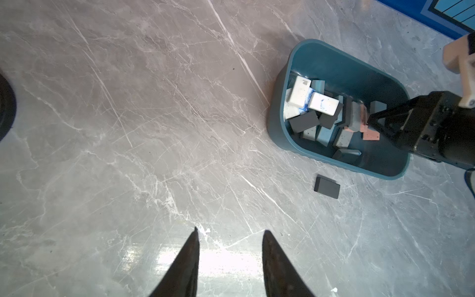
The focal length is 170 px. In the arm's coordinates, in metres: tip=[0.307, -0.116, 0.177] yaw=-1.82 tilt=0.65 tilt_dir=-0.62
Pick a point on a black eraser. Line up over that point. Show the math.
Black eraser: at (305, 121)
Going straight down, the gripper lands at: (203, 196)
Offset right in the image ≈ 0.167 m
Offset up in the image ≈ 0.115 m
Image right, in the arm's axes = (cos(yaw), sin(yaw)) = (cos(-1.82), sin(-1.82)) = (-0.247, -0.969)
Image up, in the arm's axes = (-sin(yaw), cos(yaw)) = (0.969, -0.247)
Move = offset right × image right + offset up × image up = 0.167 × (-0.247, -0.969) + 0.115 × (0.969, -0.247) = (0.070, -0.190) m
Goal = tip + move = (0.307, -0.116) + (0.070, -0.190) = (0.377, -0.306) m
Length of the move = √(0.070² + (-0.190)²) = 0.202 m
Lined up before moving (within 0.02 m)? 0.202 ≥ 0.02, so no
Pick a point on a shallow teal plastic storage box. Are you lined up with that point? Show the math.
Shallow teal plastic storage box: at (353, 79)
Going straight down, the gripper lands at: (203, 196)
Offset right in the image ≈ 0.259 m
Offset up in the image ≈ 0.188 m
Image right, in the arm's axes = (cos(yaw), sin(yaw)) = (cos(-1.82), sin(-1.82)) = (-0.247, -0.969)
Image up, in the arm's axes = (-sin(yaw), cos(yaw)) = (0.969, -0.247)
Move = offset right × image right + offset up × image up = 0.259 × (-0.247, -0.969) + 0.188 × (0.969, -0.247) = (0.118, -0.297) m
Goal = tip + move = (0.307, -0.116) + (0.118, -0.297) = (0.425, -0.413) m
Length of the move = √(0.118² + (-0.297)²) = 0.320 m
Lined up (within 0.02 m)? 0.320 ≥ 0.02, so no
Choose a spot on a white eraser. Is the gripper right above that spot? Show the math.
White eraser: at (322, 103)
Going straight down, the gripper lands at: (203, 196)
Offset right in the image ≈ 0.189 m
Offset up in the image ≈ 0.140 m
Image right, in the arm's axes = (cos(yaw), sin(yaw)) = (cos(-1.82), sin(-1.82)) = (-0.247, -0.969)
Image up, in the arm's axes = (-sin(yaw), cos(yaw)) = (0.969, -0.247)
Move = offset right × image right + offset up × image up = 0.189 × (-0.247, -0.969) + 0.140 × (0.969, -0.247) = (0.089, -0.218) m
Goal = tip + move = (0.307, -0.116) + (0.089, -0.218) = (0.396, -0.334) m
Length of the move = √(0.089² + (-0.218)²) = 0.235 m
Lined up (within 0.02 m)? 0.235 ≥ 0.02, so no
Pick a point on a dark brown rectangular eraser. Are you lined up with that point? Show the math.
Dark brown rectangular eraser: at (327, 188)
Going straight down, the gripper lands at: (203, 196)
Offset right in the image ≈ 0.216 m
Offset up in the image ≈ 0.007 m
Image right, in the arm's axes = (cos(yaw), sin(yaw)) = (cos(-1.82), sin(-1.82)) = (-0.247, -0.969)
Image up, in the arm's axes = (-sin(yaw), cos(yaw)) = (0.969, -0.247)
Move = offset right × image right + offset up × image up = 0.216 × (-0.247, -0.969) + 0.007 × (0.969, -0.247) = (-0.047, -0.211) m
Goal = tip + move = (0.307, -0.116) + (-0.047, -0.211) = (0.260, -0.327) m
Length of the move = √((-0.047)² + (-0.211)²) = 0.216 m
Lined up (within 0.02 m)? 0.216 ≥ 0.02, so no
